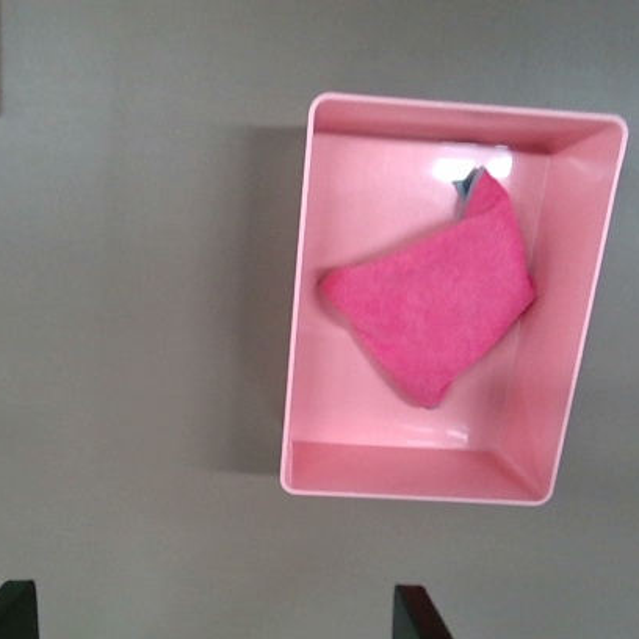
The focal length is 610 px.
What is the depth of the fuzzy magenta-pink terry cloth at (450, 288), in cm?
54.3
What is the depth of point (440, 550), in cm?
65.2
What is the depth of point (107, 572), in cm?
65.3
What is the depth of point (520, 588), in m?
0.666
